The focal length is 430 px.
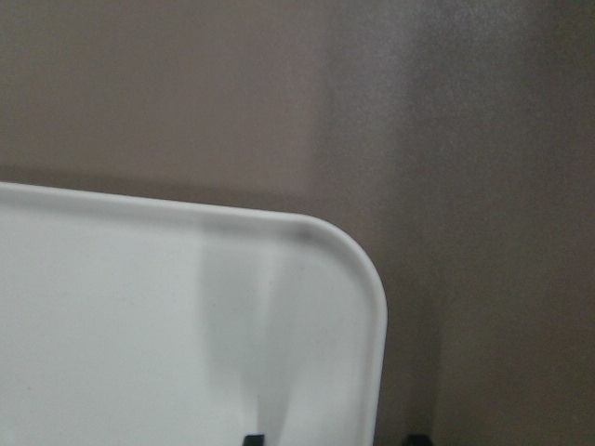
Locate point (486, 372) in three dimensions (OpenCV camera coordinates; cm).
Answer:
(6.7, 5.4, 15.3)

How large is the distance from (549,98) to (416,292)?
84 millimetres

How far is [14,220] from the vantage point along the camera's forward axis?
194mm

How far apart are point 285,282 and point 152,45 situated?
118 millimetres

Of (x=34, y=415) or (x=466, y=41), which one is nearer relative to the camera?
(x=466, y=41)

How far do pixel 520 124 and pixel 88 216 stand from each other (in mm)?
176

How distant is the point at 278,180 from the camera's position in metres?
0.17

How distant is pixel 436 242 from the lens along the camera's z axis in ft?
0.52

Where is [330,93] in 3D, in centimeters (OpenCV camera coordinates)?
(1.3, -5.1, 17.0)

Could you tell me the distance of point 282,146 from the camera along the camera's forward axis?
0.566ft

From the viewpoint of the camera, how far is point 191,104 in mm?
182

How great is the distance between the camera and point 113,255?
182mm

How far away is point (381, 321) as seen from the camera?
157 mm

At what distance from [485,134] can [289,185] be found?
7.5 centimetres

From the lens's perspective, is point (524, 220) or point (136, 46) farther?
point (136, 46)

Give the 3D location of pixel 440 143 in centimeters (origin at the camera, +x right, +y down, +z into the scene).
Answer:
(5.3, -2.9, 16.0)

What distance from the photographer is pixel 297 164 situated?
0.561ft

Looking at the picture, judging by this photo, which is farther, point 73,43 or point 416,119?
point 73,43

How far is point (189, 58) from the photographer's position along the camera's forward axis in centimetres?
18.3

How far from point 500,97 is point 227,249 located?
0.12 metres

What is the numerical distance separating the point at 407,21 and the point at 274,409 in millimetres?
157
